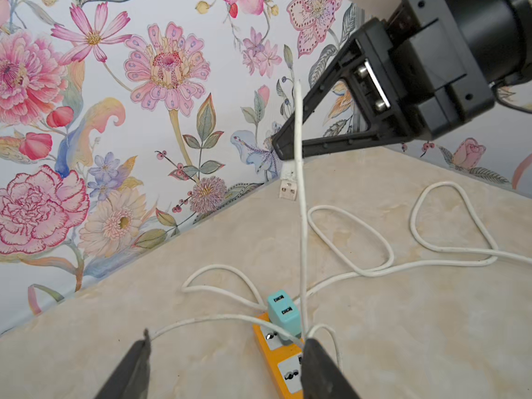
Query: To place a caption next to the orange power strip outside the gap between the orange power strip and the gripper, should it sit to the left or right of the orange power strip?
A. left
B. right
Result: B.
Query: Would telling the robot to swing its gripper rightward in the camera frame send it away from it or toward it, with respect to the orange power strip?
A. away from it
B. toward it
Result: B.
